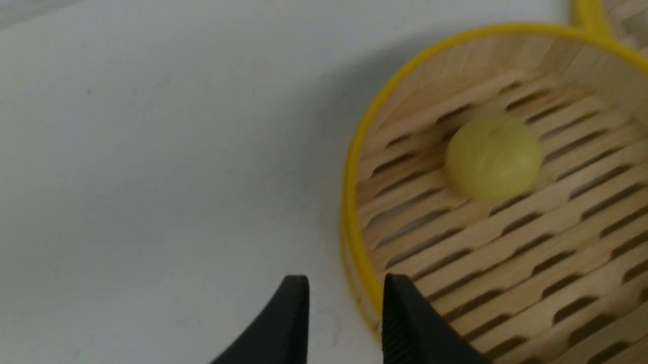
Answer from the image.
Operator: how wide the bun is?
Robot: It measures about 5.6 cm.
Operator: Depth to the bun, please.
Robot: Around 27.6 cm.
